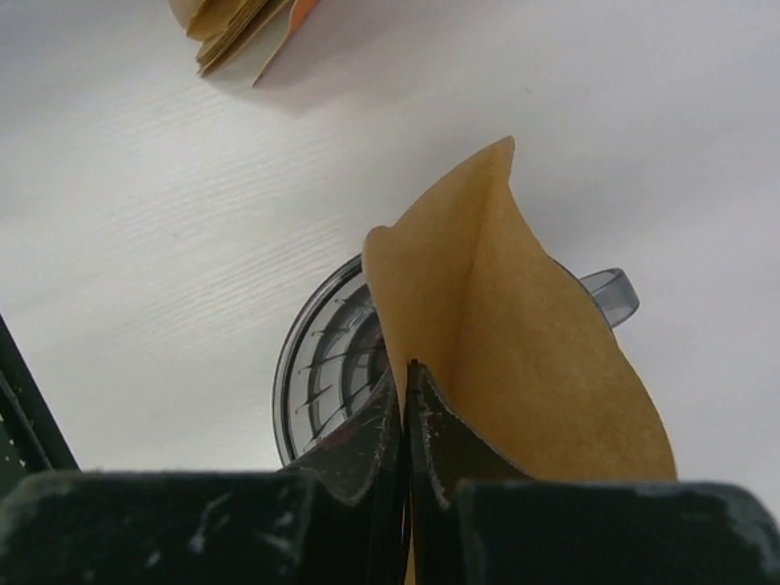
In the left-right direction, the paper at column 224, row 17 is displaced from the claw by 10.8 centimeters left.
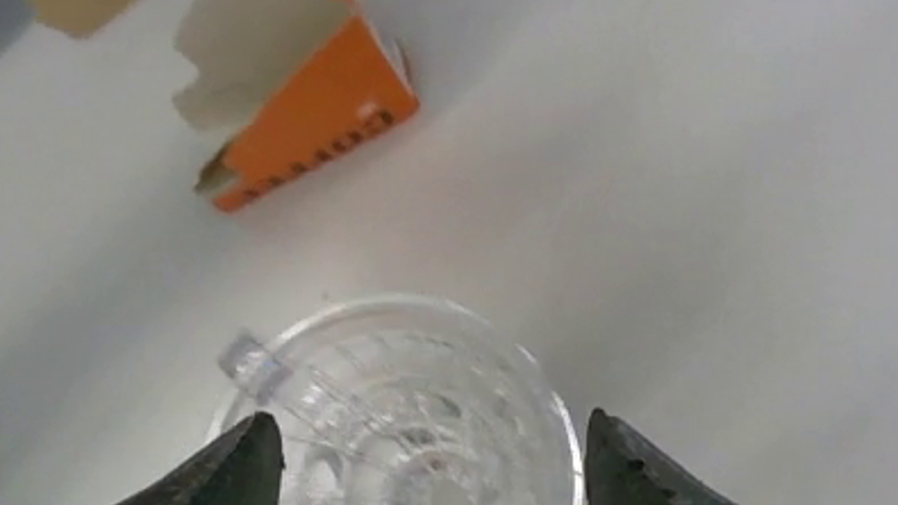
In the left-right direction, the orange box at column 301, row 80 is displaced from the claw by 6.5 centimeters left.
